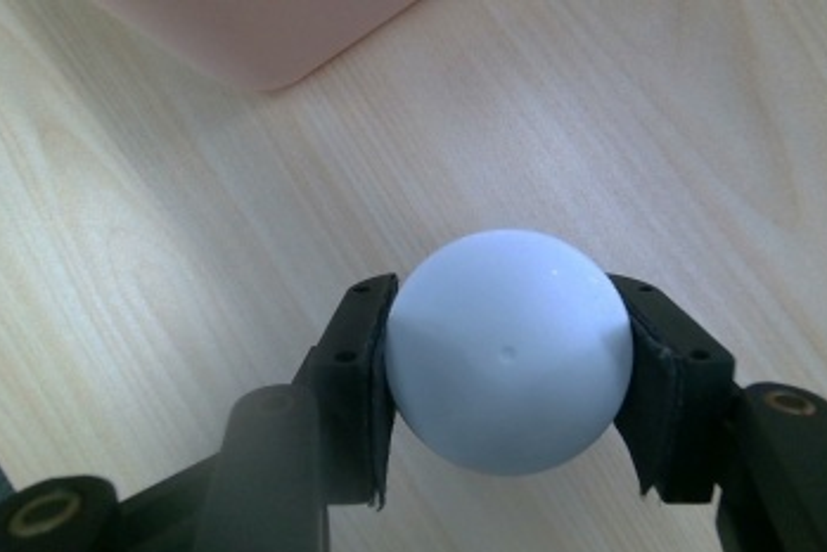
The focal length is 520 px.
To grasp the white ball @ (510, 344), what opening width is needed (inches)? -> 1.6 inches
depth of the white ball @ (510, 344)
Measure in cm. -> 8.1 centimetres
